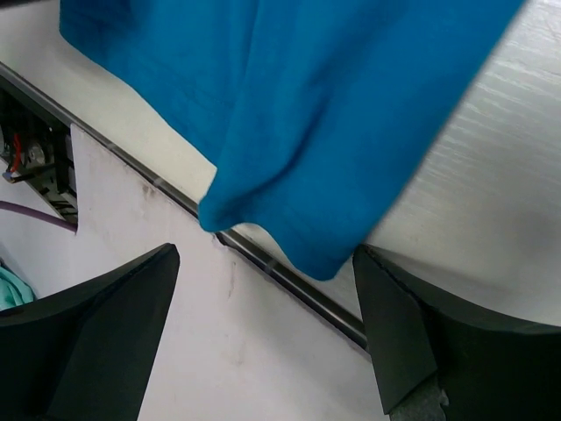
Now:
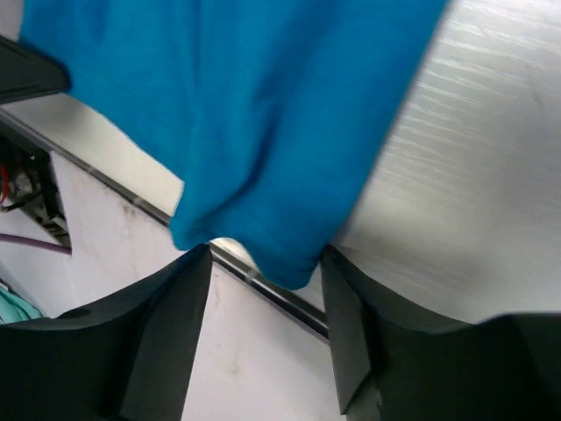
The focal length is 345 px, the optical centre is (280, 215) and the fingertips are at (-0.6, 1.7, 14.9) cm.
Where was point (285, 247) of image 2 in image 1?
[318, 237]
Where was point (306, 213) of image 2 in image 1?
[340, 205]
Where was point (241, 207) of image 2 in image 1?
[275, 194]
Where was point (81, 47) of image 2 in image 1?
[123, 23]
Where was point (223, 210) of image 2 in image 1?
[255, 195]
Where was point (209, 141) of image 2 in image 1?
[251, 125]
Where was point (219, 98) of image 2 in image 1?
[266, 83]
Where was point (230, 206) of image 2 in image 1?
[263, 192]
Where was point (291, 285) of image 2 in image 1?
[320, 275]
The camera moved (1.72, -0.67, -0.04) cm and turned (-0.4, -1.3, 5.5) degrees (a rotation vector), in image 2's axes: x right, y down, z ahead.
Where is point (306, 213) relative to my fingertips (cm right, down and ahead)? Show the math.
In image 1: (340, 205)
Lens distortion: small
Corrected for the turn = (340, 205) rotated by (0.4, 1.3, -5.5) degrees = (347, 196)
Parallax in x = 347 - 306 = 41 px
Pixels from centre = 347 - 280 = 67 px
Depth = (focal length * move right - pixels from centre * move ahead) / parallax = (345 * 1.72 - 67 * (-0.04)) / 41 = (593.4 - (-2.68)) / 41 = 596.08 / 41 = 14.5 cm
Right of the camera = (x - centre x) * depth / focal length = (306 - 280) * 14.5 / 345 = 1.1 cm
Down from the camera = (y - centre y) * depth / focal length = (213 - 215) * 14.5 / 345 = -0.1 cm
Offset = (right, down, depth) - fingertips = (1.1, -0.1, 14.5) - (-0.6, 1.7, 14.9) = (1.7, -1.8, -0.4) cm
If I closed now, would that point be between the fingertips? maybe
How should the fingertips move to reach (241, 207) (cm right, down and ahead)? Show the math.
In image 1: (275, 194)
Lens distortion: small
Corrected for the turn = (275, 194) rotated by (0.4, 1.3, -5.5) degrees = (281, 192)
Parallax in x = 281 - 241 = 40 px
Pixels from centre = 281 - 280 = 1 px
Depth = (focal length * move right - pixels from centre * move ahead) / parallax = (345 * 1.72 - 1 * (-0.04)) / 40 = (593.4 - (-0.04)) / 40 = 593.44 / 40 = 14.8 cm
Right of the camera = (x - centre x) * depth / focal length = (241 - 280) * 14.8 / 345 = -1.7 cm
Down from the camera = (y - centre y) * depth / focal length = (207 - 215) * 14.8 / 345 = -0.3 cm
Offset = (right, down, depth) - fingertips = (-1.7, -0.3, 14.8) - (-0.6, 1.7, 14.9) = (-1.1, -2.0, -0.1) cm
If I closed now, would that point be between the fingertips? maybe
